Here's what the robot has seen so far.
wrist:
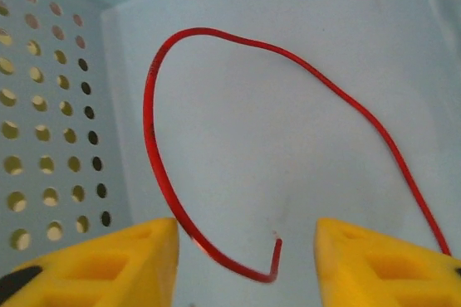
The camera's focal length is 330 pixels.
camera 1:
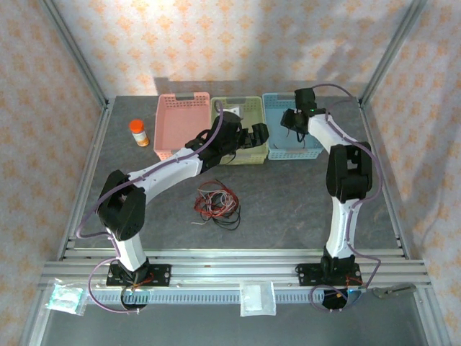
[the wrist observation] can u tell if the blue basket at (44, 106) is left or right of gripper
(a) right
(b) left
(b)
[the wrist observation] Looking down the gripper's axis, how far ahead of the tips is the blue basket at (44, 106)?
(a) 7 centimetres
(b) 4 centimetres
(a)
